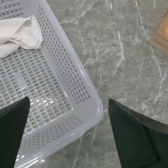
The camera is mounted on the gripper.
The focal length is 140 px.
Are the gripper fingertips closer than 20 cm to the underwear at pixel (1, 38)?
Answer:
no
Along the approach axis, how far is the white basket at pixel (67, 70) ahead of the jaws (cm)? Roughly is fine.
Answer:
approximately 15 cm
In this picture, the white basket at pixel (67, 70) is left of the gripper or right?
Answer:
left
